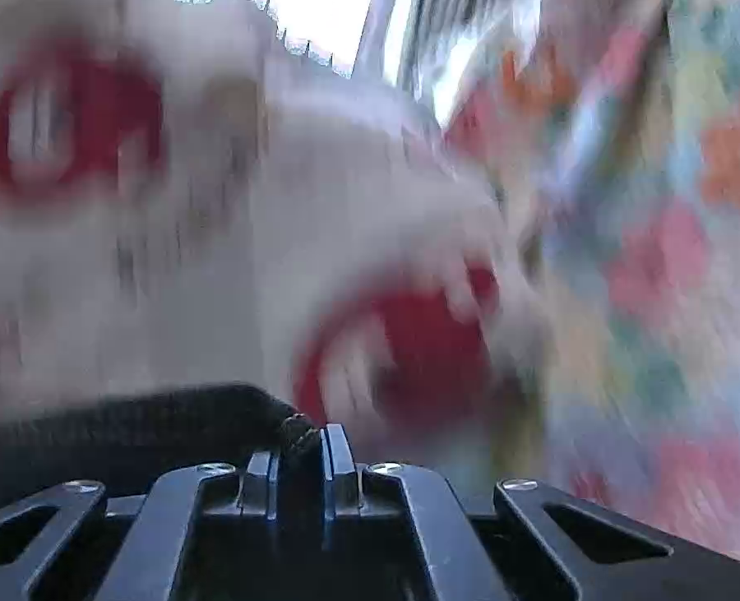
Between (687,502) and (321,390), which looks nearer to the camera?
(687,502)

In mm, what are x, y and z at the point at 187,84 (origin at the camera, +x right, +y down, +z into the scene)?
(-198, -241, 629)

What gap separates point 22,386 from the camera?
598mm

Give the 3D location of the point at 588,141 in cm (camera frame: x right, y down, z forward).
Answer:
(26.5, -19.0, 68.8)

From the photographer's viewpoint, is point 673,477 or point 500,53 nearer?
point 673,477

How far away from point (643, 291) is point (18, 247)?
0.677 meters

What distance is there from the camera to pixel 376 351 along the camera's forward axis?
2.058 ft

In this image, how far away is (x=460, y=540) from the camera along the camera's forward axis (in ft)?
0.246

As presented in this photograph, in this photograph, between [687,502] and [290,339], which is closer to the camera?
[687,502]

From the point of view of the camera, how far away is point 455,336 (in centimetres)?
63.4

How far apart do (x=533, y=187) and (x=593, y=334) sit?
243mm

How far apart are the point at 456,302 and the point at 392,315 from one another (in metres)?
0.068

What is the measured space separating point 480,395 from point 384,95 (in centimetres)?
37.2

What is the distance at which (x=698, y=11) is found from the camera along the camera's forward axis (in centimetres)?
59.9

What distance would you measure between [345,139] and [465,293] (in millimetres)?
216

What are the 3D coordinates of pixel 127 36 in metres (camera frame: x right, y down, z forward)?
(-0.269, -0.303, 0.612)

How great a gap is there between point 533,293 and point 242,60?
1.320 ft

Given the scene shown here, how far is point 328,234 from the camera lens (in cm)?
64.8

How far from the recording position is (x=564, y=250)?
2.305ft

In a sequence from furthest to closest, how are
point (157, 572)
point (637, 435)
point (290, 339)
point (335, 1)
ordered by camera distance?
1. point (335, 1)
2. point (290, 339)
3. point (637, 435)
4. point (157, 572)

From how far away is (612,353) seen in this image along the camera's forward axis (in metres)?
0.621

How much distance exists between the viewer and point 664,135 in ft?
2.057

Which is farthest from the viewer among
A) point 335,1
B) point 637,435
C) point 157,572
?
point 335,1
